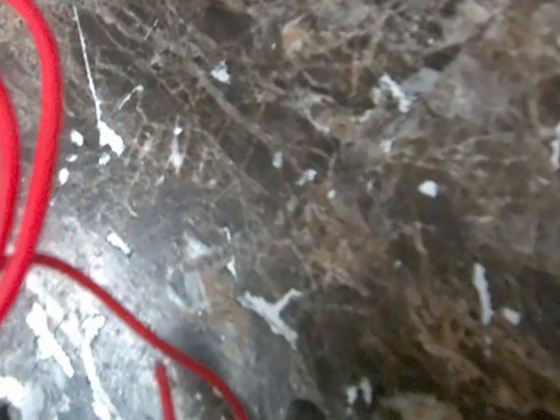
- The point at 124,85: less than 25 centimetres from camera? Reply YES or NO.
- YES
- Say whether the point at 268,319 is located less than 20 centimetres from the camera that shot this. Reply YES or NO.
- YES
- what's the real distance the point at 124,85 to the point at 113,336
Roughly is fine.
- 6 centimetres
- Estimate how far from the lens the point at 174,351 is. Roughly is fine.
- 13 centimetres
